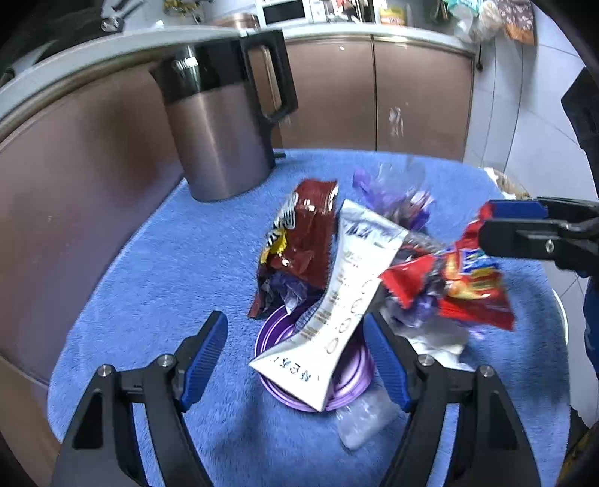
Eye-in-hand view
1. In this picture, how far from the camera is pixel 269,224?
Estimated at 0.245 m.
2. At what distance from the camera does pixel 394,117 appear?
0.781 m, roughly.
3. Q: distance between pixel 141,180 and pixel 269,224?
Straight line: 0.277 m.
4. I'd like to know the distance between pixel 268,336 and pixel 308,395.
Straight line: 0.049 m.
5. dist pixel 161,239 to pixel 282,169?
Somewhere around 0.201 m.
